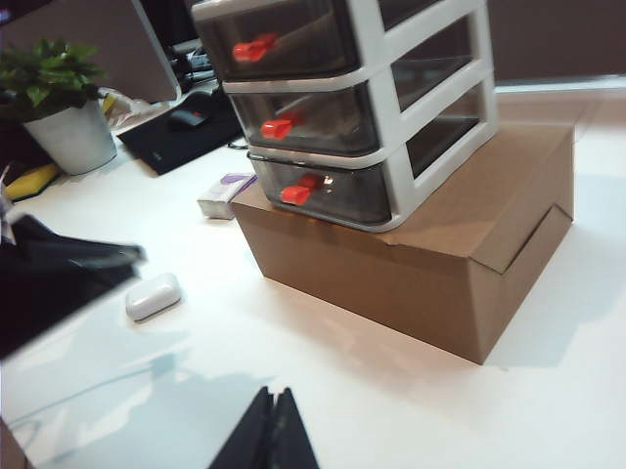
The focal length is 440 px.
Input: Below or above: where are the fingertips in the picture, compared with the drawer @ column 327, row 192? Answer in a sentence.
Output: In the picture, the fingertips are below the drawer @ column 327, row 192.
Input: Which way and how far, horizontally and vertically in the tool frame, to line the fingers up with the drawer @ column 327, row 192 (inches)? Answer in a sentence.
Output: Aligning the claw with the drawer @ column 327, row 192 in the gripper's frame takes 0.4 inches to the right and 2.3 inches down.
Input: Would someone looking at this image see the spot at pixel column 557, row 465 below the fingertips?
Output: Yes.
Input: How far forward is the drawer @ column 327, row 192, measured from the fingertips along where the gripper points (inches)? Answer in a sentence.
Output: The forward distance from the fingertips along the gripper's pointing direction to the drawer @ column 327, row 192 is 8.7 inches.
